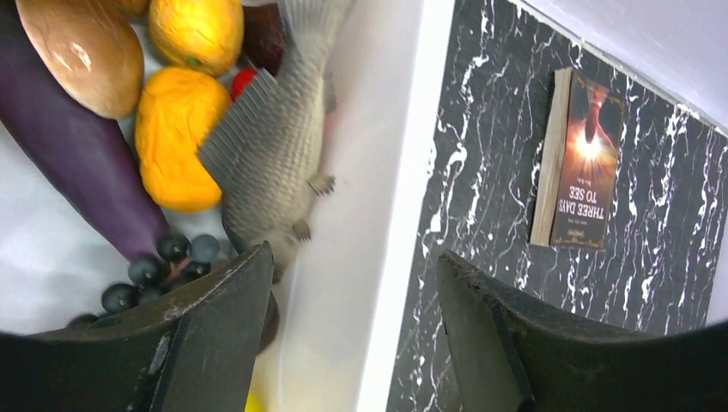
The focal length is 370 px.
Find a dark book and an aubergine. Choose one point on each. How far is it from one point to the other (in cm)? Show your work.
Dark book: at (579, 158), depth ≈ 45.6 cm
Aubergine: at (71, 142), depth ≈ 19.9 cm
Difference in the image plane ≈ 43.1 cm
Depth difference = 45.6 - 19.9 = 25.7 cm
Distance = √(difference in the image plane² + depth difference²) = √(43.1² + 25.7²) = 50.2 cm
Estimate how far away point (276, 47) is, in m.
0.246
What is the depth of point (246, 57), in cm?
26.1
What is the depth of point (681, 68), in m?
0.513
